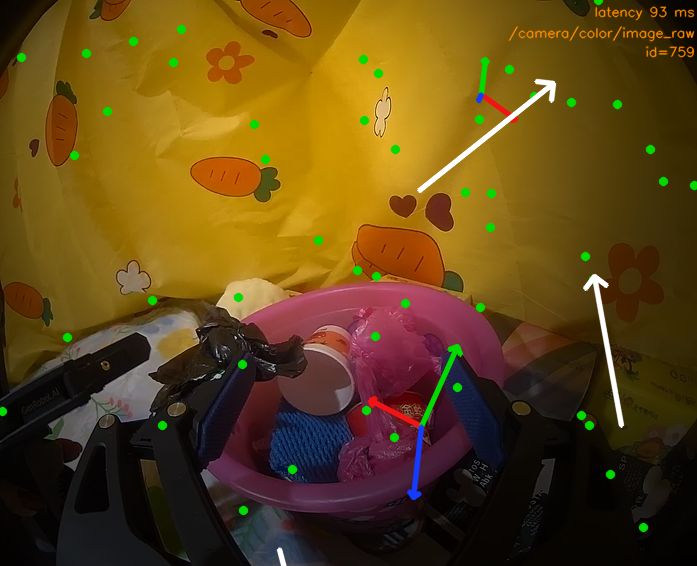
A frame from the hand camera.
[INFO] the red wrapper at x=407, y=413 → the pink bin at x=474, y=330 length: 9.2 centimetres
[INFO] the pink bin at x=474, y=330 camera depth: 18.3 centimetres
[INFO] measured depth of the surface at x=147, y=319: 39.3 centimetres
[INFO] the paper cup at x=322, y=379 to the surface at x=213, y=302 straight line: 34.8 centimetres
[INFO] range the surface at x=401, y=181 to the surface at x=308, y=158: 22.8 centimetres
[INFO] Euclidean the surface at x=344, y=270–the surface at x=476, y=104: 35.7 centimetres
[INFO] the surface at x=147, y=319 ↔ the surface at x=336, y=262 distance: 39.1 centimetres
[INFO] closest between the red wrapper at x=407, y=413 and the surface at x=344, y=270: The red wrapper at x=407, y=413
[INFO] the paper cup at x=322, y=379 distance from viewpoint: 22.3 centimetres
